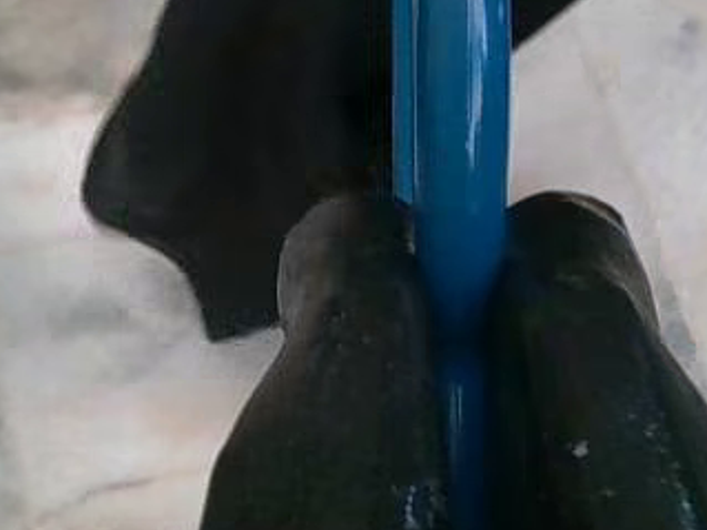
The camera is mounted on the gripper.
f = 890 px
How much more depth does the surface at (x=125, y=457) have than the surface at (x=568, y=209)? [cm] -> 67 centimetres.
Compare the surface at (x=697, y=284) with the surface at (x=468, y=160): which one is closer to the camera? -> The surface at (x=468, y=160).
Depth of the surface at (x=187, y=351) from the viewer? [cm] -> 77 centimetres.
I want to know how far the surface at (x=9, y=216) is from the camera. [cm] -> 78 centimetres.
